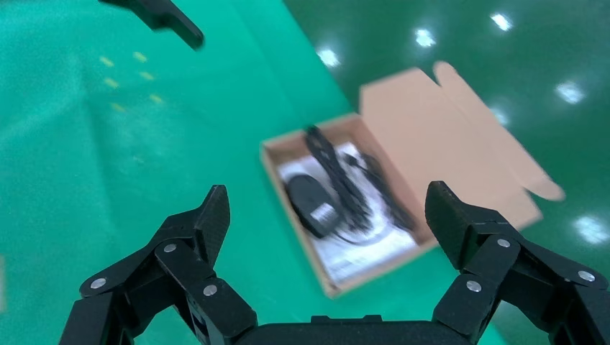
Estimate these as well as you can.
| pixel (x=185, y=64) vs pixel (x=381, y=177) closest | Pixel (x=381, y=177) |
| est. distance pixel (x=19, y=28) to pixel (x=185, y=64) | 310 mm |
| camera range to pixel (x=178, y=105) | 557 mm |
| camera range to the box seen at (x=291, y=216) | 476 mm |
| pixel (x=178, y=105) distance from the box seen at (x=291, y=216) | 291 mm |
